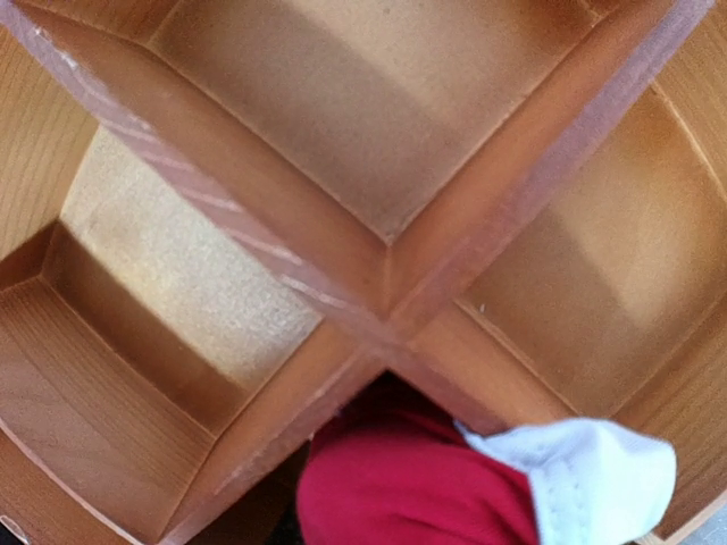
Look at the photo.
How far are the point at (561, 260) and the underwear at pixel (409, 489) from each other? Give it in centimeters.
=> 8.0 centimeters
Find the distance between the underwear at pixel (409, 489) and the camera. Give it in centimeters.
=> 5.7 centimeters
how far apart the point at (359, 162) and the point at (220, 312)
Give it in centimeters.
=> 6.1 centimeters
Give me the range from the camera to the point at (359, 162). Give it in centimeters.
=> 9.5 centimeters
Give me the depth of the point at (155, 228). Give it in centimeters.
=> 10.4 centimeters
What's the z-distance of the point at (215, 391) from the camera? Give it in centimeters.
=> 12.0 centimeters
